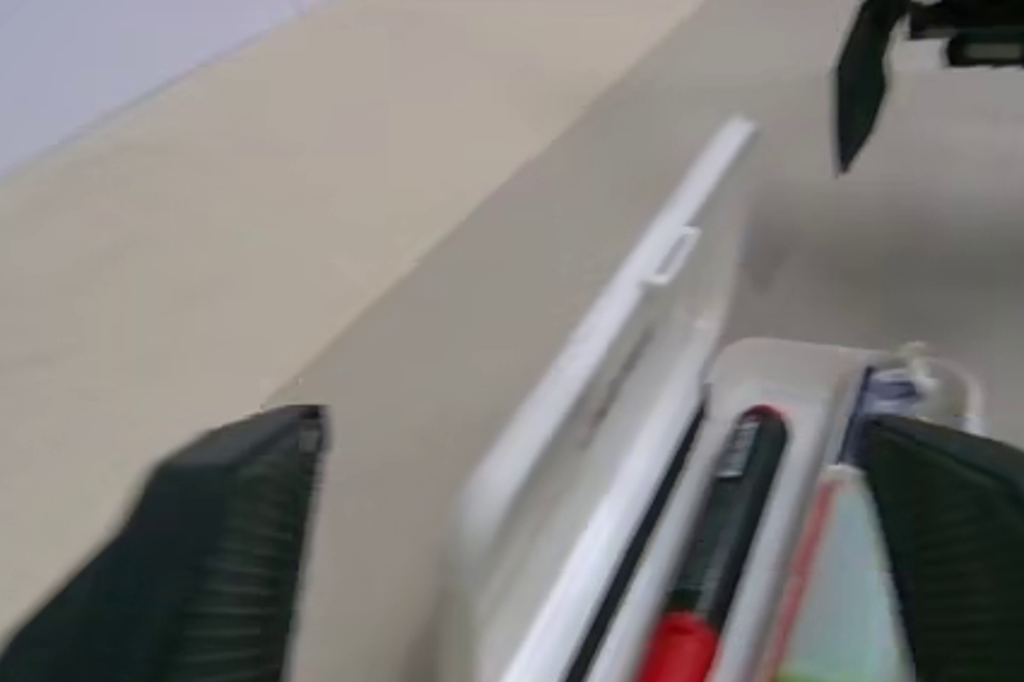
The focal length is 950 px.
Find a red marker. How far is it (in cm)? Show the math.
Position in the image: (671, 680)
Opposite edges: (681, 569), (735, 589)
Apparent span = √((735 - 681)² + (589 - 569)²) = 58 px
True span ≈ 1.5 cm
Depth = focal length · true span / apparent span = 950 · 1.5 / 58 = 24.6 cm
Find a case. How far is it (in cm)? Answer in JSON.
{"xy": [543, 642], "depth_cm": 23.1}
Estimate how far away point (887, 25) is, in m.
0.34
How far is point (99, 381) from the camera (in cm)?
42.6
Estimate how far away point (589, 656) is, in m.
0.24
